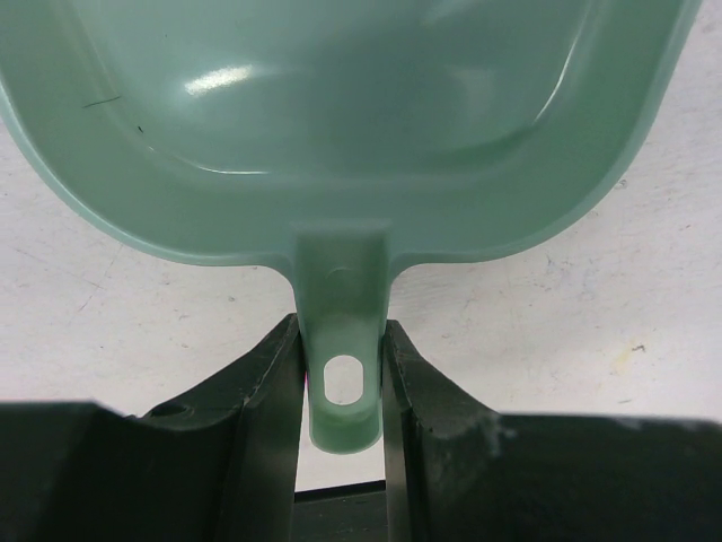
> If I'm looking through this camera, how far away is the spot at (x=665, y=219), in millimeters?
It's 156 mm away.
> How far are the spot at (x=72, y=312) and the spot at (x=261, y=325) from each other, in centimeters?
It comes to 7.6 cm.
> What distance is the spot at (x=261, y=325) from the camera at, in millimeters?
189 mm or so.
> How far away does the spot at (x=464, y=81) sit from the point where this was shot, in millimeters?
It's roughly 117 mm from the lens.
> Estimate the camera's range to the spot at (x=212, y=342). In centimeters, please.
About 19.6 cm.
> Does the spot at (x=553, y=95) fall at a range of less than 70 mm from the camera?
no
